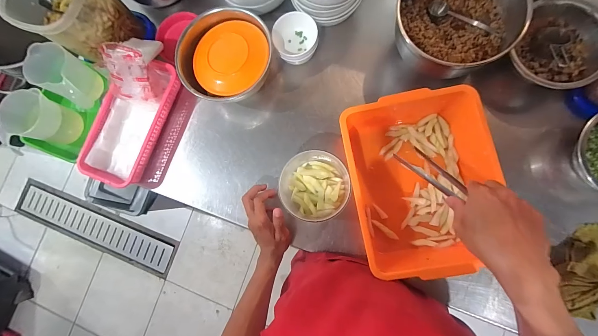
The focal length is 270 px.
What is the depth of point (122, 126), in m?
0.564
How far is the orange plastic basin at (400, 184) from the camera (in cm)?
49.3
